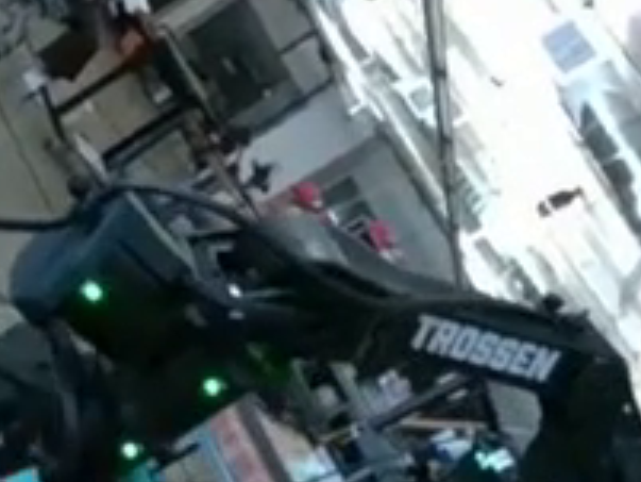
How far away does the spot at (148, 138) sit from the point where this was shot, in meters?

About 4.61 m from the camera.

Camera-to-spot at (186, 145) range, in meters?

Close to 4.69 m.

Distance from camera: which is greater, the spot at (62, 276) or the spot at (617, 129)?

Looks like the spot at (617, 129).

